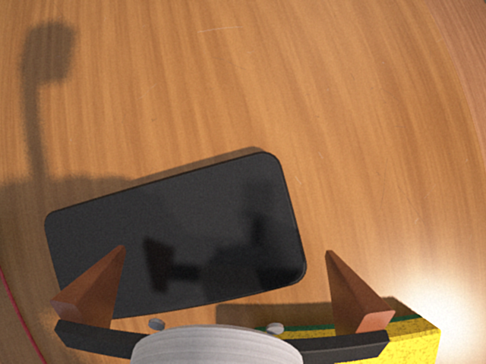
Give the lateral move that would center the gripper on the phone. In centimeters, please. Maybe 1.9 cm left.
The distance from the gripper fingertips to pixel x=329, y=49 is what in centimeters? I'd put it at 12.8 cm.
What's the along-axis gap between the gripper tips and the phone in centimeters? It's 1.4 cm.
